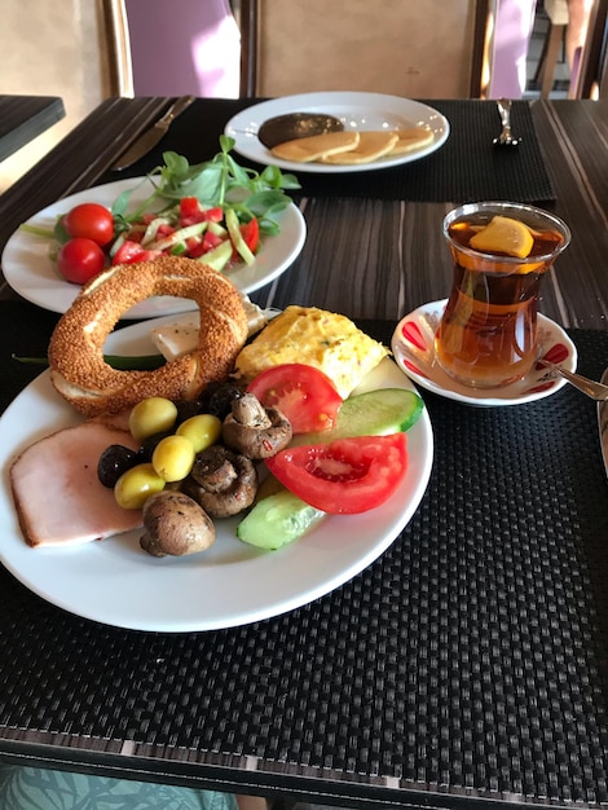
For this image, determine the depth of the tulip-shaped tea glass located at [496, 290]. In inches, please. Leave out the unit.

25.8

quick check: the bread ring located at [108, 311] or the woven placemat located at [406, 180] closer to cam?

bread ring

Next, the distance between the bread ring located at [108, 311] and the large white plate located at [348, 115]. In inches, please. Leave out the unit.

17.5

Out of the large white plate located at [348, 115] and the tea saucer located at [443, 384], which is closer in?

tea saucer

I want the one farther from the camera, point [329, 692] or point [60, 362].

point [60, 362]

